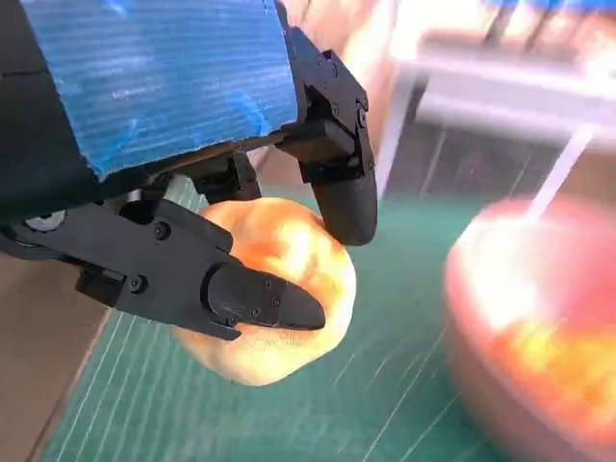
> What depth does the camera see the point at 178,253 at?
8.6 centimetres
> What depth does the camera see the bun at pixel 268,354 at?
13.4 centimetres
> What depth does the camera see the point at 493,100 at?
78.1 centimetres
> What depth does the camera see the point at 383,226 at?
42.8 centimetres
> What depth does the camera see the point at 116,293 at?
7.6 centimetres
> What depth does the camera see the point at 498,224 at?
26.7 centimetres
